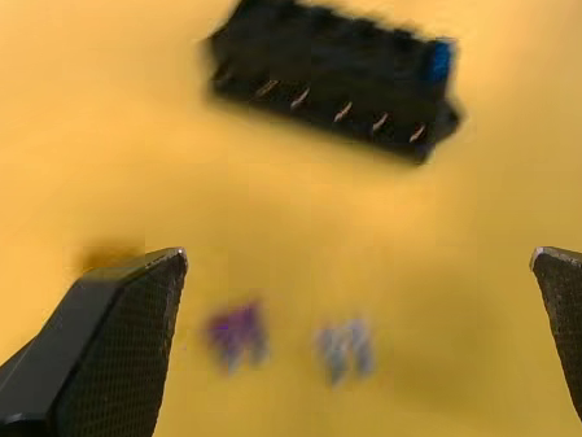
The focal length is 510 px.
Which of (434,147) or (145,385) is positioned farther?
(434,147)

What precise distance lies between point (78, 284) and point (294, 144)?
142mm

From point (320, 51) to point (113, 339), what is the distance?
152 mm

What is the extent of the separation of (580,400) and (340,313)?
0.094 m

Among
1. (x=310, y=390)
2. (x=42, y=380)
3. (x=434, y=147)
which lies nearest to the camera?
(x=42, y=380)

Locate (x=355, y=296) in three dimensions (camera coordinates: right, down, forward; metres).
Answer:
(0.022, 0.027, 0.176)

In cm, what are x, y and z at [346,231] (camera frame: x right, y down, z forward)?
(2.0, 0.4, 19.0)

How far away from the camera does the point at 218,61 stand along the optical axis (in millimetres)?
196

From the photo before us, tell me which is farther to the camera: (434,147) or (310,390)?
(434,147)

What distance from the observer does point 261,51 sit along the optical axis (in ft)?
0.624

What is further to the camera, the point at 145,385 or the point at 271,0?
the point at 271,0

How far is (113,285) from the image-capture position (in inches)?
2.91

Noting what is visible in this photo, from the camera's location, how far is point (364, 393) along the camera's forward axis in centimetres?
15.7

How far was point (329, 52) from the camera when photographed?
0.192 metres

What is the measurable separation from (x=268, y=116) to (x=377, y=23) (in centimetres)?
5.8

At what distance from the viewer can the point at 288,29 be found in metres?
0.197

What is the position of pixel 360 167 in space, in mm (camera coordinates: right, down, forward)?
(28, -21, 206)

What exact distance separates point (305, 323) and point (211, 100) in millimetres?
104

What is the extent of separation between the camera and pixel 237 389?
153 millimetres

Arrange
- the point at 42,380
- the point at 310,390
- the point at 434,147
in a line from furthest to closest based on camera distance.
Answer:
the point at 434,147, the point at 310,390, the point at 42,380

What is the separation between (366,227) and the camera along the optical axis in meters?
0.192

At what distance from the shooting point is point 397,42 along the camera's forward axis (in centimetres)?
19.7
